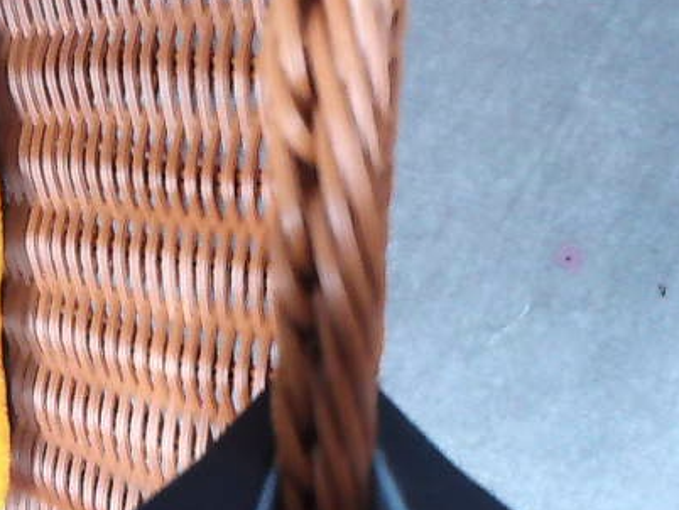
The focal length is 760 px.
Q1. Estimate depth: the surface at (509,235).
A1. Looking through the camera, the surface at (509,235) is about 32.0 centimeters away.

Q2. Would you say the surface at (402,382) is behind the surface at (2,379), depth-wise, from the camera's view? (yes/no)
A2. Yes.

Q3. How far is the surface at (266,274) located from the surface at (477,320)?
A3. The 3D distance between the surface at (266,274) and the surface at (477,320) comes to 17.8 centimeters.

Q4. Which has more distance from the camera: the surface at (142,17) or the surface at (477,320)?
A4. Depth comparison of the surface at (477,320) and the surface at (142,17): the farther is the surface at (477,320).

